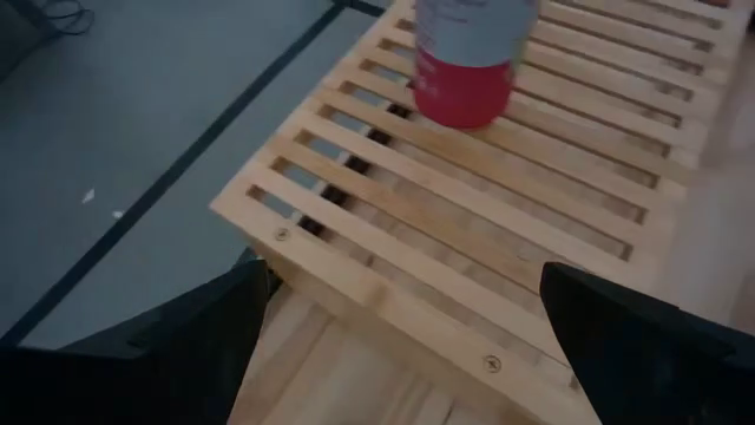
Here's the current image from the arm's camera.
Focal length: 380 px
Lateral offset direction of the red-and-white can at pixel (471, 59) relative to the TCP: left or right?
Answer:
right
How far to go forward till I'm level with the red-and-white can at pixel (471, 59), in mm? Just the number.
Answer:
122
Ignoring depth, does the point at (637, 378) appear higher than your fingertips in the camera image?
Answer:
no
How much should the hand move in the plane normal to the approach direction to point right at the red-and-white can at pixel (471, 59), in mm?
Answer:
38 to the right / 65 up
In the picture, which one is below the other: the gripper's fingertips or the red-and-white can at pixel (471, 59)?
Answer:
the gripper's fingertips
